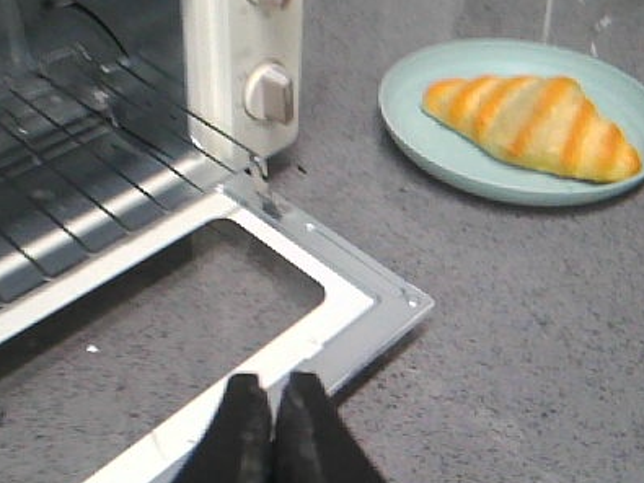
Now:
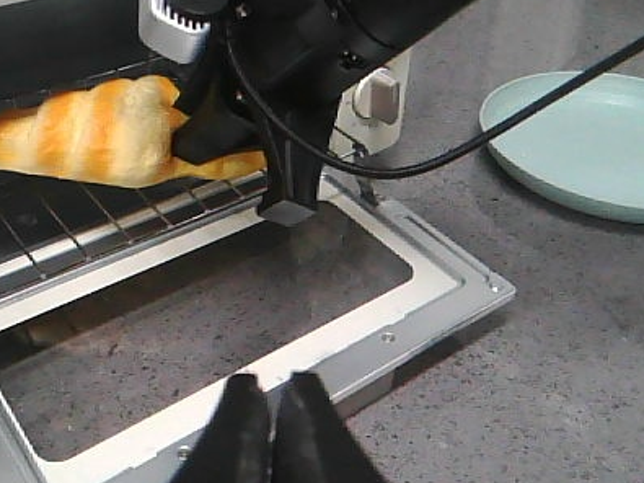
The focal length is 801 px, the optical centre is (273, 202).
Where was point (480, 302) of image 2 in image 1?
[399, 320]
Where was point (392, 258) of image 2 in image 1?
[301, 279]
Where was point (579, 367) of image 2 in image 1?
[504, 375]
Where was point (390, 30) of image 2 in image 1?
moved
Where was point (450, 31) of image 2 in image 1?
[340, 2]
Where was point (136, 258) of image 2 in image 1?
[10, 317]
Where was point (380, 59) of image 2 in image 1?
moved
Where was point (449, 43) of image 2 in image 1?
[340, 15]
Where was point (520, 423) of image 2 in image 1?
[451, 447]
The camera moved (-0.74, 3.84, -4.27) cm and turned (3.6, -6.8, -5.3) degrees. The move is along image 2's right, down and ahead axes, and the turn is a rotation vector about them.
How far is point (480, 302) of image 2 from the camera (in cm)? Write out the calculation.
Same point in image 1: (399, 320)
Lens distortion: small
With the camera's turn undone = (399, 320) rotated by (-3.6, 6.8, 5.3) degrees = (486, 392)
Parallax in y = 392 − 302 = 90 px
Pixels from centre = 392 − 202 = 190 px
Depth = (focal length × move down − pixels from centre × move ahead) / parallax = (801 × 3.84 − 190 × (-4.27)) / 90 = (3075.84 − (-811.3)) / 90 = 3887.14 / 90 = 43.2 cm
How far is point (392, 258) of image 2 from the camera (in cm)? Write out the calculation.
Same point in image 1: (301, 279)
Lens distortion: small
With the camera's turn undone = (301, 279) rotated by (-3.6, 6.8, 5.3) degrees = (388, 338)
Parallax in y = 338 − 258 = 80 px
Pixels from centre = 338 − 202 = 136 px
Depth = (focal length × move down − pixels from centre × move ahead) / parallax = (801 × 3.84 − 136 × (-4.27)) / 80 = (3075.84 − (-580.72)) / 80 = 3656.56 / 80 = 45.7 cm
